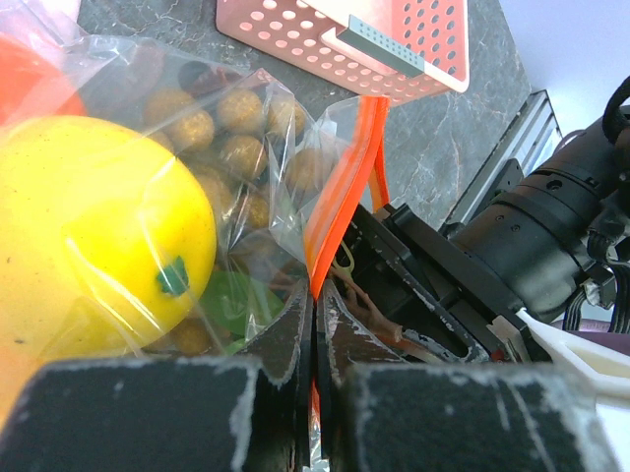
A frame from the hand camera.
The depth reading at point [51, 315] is 0.141 m.
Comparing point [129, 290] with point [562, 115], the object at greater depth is point [562, 115].
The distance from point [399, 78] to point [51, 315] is 0.289 m.
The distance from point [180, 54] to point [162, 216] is 0.153 m.
